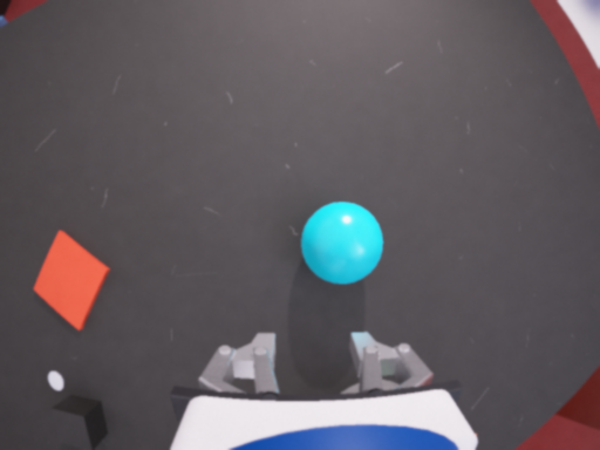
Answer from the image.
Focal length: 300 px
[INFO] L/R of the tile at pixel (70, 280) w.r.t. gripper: left
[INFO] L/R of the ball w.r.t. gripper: right
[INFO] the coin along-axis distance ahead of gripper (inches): 1.3
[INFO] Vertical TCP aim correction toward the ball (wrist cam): up
